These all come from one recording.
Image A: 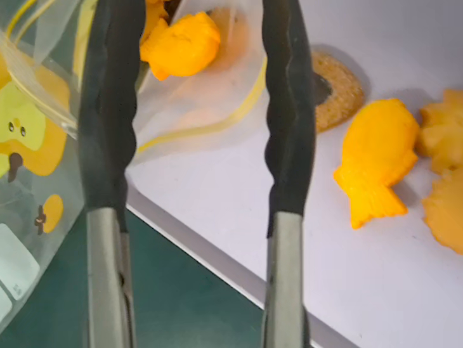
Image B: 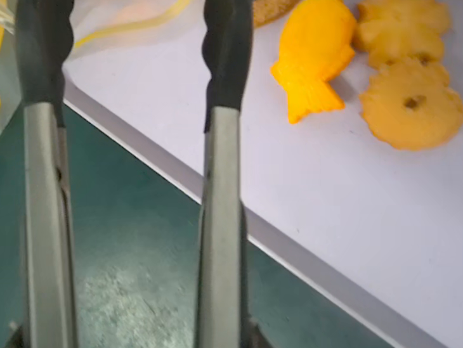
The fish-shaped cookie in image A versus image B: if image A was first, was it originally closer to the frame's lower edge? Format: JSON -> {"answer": "yes"}
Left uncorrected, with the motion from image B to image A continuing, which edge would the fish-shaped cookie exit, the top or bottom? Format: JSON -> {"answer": "bottom"}
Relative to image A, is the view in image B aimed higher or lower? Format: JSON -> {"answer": "lower"}
